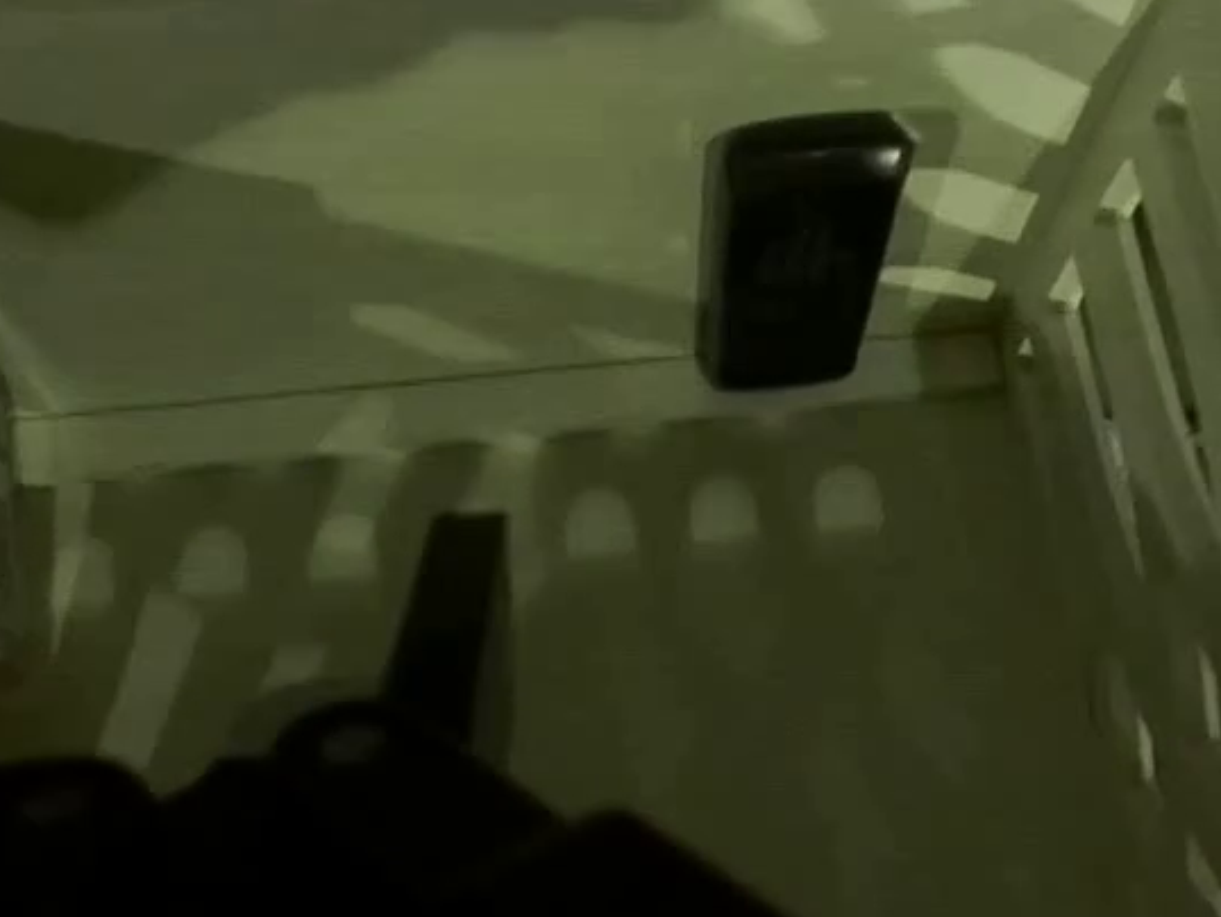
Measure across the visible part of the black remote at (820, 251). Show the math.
True span: about 5.7 cm
Edge pixels: (701, 246), (886, 255)
Span in pixels = sqrt((886 - 701)^2 + (255 - 246)^2) = 185 px
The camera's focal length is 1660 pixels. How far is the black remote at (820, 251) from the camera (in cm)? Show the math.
Distance = focal length * true span / span in pixels = 1660 * 5.7 / 185 = 51.1 cm
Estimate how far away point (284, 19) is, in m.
0.394
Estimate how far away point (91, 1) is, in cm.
38.5
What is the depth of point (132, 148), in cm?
43.6
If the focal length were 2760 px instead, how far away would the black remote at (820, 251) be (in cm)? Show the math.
Distance = focal length * true span / span in pixels = 2760 * 5.7 / 185 = 85.0 cm
